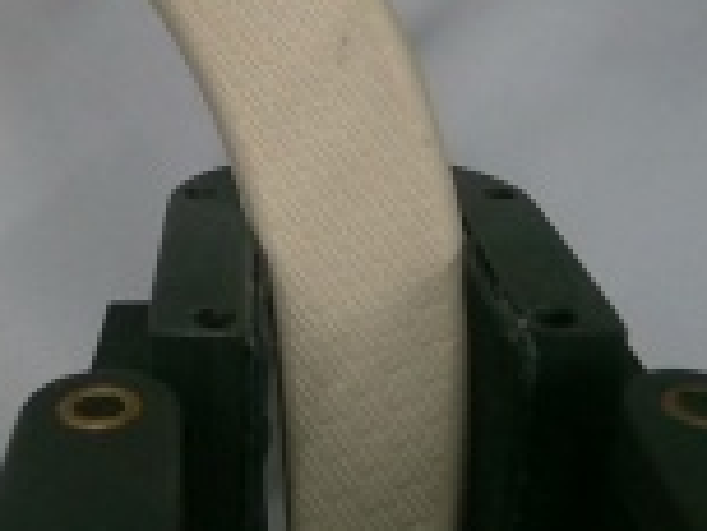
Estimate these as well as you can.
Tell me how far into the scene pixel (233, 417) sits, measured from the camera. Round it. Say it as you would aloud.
three inches
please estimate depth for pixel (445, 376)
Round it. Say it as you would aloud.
three inches
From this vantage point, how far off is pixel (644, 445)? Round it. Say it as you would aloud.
three inches
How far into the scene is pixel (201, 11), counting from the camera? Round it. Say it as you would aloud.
three inches
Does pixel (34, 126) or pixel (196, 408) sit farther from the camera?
pixel (34, 126)
